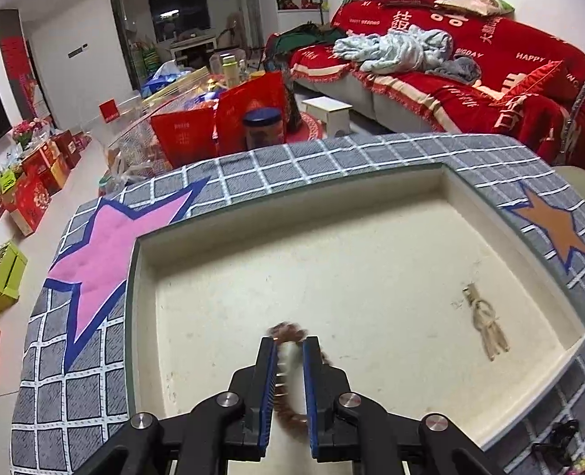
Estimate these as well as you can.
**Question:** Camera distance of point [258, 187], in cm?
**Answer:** 29.3 centimetres

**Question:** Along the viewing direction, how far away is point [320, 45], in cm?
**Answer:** 200.6 centimetres

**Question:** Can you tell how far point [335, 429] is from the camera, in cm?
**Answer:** 6.3 centimetres

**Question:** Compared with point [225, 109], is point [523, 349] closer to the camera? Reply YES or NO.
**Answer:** YES

